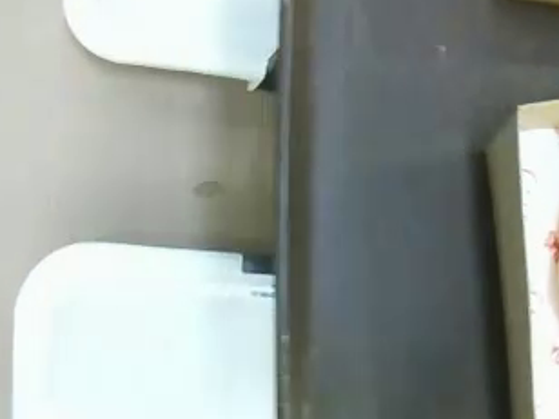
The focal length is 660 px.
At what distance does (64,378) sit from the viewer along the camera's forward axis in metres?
0.36

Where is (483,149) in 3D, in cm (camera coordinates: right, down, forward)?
(7.8, -2.4, 24.4)

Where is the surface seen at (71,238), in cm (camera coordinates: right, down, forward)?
(-12.4, 1.5, 37.9)

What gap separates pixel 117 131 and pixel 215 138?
0.06m

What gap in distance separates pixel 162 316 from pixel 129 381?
0.04 meters

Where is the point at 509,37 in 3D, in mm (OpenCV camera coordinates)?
(90, -72, 248)

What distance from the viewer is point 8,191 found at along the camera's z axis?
37.0cm

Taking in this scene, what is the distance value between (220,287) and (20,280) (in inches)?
4.72

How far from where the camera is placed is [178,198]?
39.8cm

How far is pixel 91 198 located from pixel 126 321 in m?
0.08

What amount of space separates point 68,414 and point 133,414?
0.129ft

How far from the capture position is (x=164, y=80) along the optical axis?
40.0 cm

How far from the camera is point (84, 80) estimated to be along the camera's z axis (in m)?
0.39

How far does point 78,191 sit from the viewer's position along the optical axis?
38.2 cm

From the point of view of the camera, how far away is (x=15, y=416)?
0.34 metres

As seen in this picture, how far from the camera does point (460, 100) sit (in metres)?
0.24

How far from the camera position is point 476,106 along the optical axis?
0.24m

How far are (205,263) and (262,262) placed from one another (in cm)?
3.2
